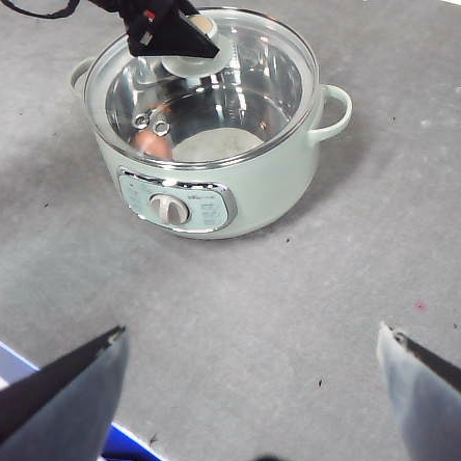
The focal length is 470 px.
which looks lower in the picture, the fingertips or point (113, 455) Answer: point (113, 455)
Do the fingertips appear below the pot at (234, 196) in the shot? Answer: yes
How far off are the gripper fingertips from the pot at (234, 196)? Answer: 33.7 cm
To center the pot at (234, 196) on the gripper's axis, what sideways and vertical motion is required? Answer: left 2.8 cm; down 4.5 cm
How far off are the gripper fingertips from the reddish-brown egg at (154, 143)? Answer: 44.0 cm
